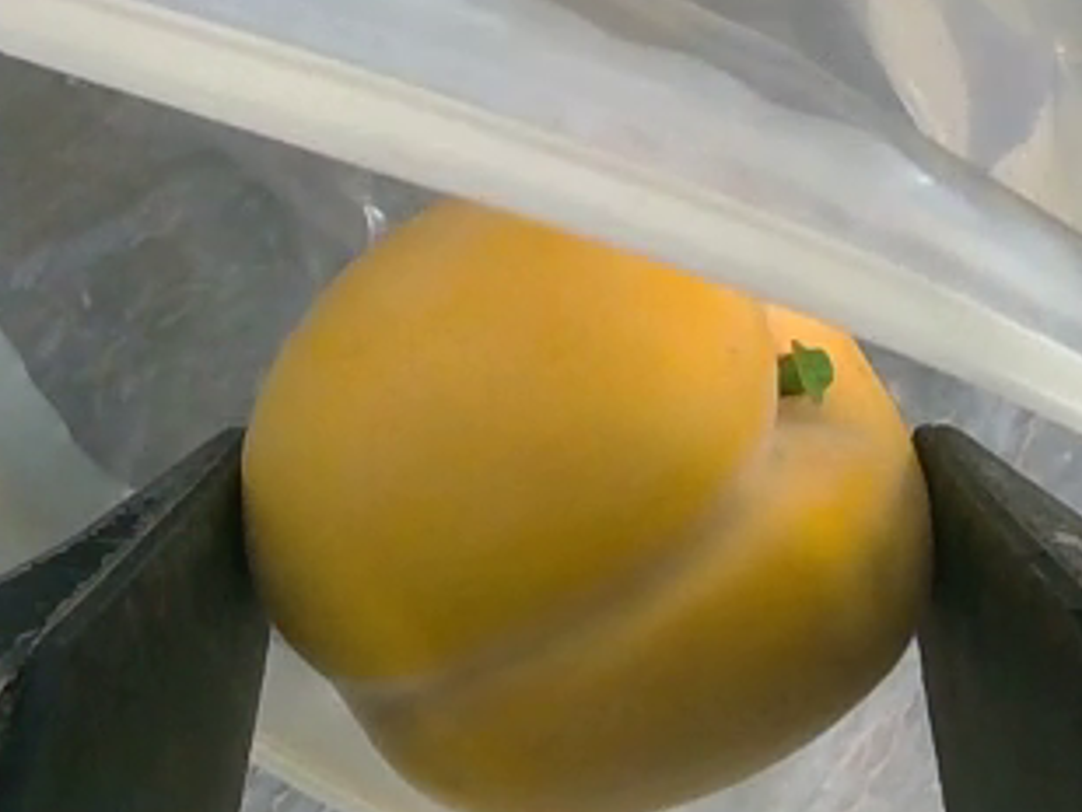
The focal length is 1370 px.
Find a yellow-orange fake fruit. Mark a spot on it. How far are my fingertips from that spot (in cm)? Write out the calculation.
Where the fingertips would meet: pixel (591, 458), depth: about 14.9 cm
Yellow-orange fake fruit: pixel (562, 512), depth: about 11.1 cm
Ahead = object depth - fingertip depth = 11.1 - 14.9 = -3.8 cm
Right of the fingertips: about -0.2 cm
Down from the fingertips: about 0.0 cm
Total distance = sqrt(ahead^2 + right^2 + down^2) = sqrt((-3.8)^2 + (-0.2)^2 + 0.0^2) = 3.8 cm
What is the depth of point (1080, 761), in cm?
9.7
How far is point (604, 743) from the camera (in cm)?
11.2
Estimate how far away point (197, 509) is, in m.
0.120
